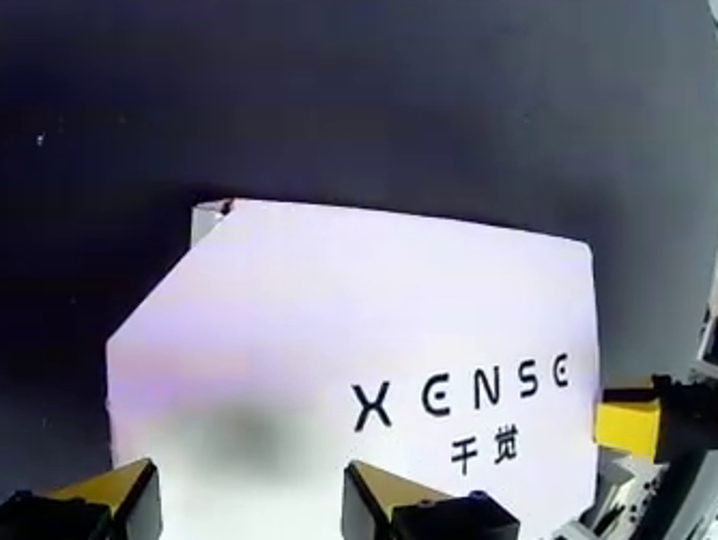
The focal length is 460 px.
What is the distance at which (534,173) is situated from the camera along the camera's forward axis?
0.249 meters

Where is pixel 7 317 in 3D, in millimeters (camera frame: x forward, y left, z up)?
(129, 127, -16)

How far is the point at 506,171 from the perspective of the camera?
23.7cm

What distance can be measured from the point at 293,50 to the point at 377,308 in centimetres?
10.8

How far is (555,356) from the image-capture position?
0.194 m

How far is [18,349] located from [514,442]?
7.98 inches

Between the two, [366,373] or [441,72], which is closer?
[366,373]

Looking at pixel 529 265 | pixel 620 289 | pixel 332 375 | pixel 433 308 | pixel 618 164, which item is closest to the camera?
pixel 332 375

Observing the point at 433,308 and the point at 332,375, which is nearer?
the point at 332,375

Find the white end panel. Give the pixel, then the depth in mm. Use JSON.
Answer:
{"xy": [271, 442], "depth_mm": 129}

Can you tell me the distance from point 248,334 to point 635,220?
0.337m

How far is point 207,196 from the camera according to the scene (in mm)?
162

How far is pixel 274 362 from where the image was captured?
0.131m

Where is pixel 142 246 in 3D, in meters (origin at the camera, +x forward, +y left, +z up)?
(0.152, 0.078, 0.010)

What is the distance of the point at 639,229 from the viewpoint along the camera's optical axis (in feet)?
1.095

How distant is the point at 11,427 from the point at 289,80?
0.595 ft

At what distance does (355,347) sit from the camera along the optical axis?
0.142m

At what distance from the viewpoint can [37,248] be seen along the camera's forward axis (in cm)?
13.2
